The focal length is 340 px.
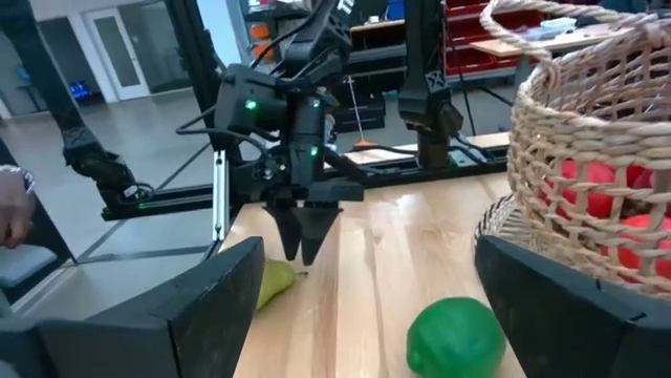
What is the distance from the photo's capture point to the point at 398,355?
308 millimetres

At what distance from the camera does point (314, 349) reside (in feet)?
1.078

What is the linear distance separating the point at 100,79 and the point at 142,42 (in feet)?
3.013

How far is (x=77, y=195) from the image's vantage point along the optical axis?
304.0cm

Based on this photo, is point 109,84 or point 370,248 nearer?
point 370,248

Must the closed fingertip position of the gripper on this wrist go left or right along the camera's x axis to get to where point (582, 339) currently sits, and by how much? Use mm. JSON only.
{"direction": "right", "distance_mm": 38}

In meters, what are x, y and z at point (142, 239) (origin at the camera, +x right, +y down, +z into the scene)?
(-1.272, 0.321, 2.200)

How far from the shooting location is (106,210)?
642mm

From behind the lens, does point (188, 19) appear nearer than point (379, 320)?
No

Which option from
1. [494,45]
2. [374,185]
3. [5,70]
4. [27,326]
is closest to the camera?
[27,326]

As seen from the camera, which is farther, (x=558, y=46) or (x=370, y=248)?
(x=558, y=46)

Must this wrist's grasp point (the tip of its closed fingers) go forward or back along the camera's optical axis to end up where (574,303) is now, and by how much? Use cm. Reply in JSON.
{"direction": "back", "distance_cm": 4.2}

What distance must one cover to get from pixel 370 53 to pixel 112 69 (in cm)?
425.0

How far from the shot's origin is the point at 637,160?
0.224 m

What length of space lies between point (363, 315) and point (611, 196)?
0.795 ft

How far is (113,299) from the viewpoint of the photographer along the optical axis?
1.713 m

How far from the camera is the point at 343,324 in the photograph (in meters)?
0.349

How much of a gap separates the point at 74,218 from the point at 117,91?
357.2 centimetres

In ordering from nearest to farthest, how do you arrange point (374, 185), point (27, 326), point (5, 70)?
point (27, 326) → point (374, 185) → point (5, 70)

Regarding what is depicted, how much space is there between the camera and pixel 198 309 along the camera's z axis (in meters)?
0.066

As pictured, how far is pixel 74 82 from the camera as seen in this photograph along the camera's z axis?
5225 mm

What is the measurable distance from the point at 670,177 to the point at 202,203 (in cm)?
62.1

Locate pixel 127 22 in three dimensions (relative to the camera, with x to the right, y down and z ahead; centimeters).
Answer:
(-311.0, -249.7, 498.0)

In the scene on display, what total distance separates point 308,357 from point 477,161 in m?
0.433

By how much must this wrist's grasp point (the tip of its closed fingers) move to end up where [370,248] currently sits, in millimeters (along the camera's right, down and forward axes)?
(35, 59, 346)

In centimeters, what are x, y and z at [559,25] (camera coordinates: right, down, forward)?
(146.5, -108.3, 220.2)

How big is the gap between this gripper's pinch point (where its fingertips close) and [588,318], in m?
0.059
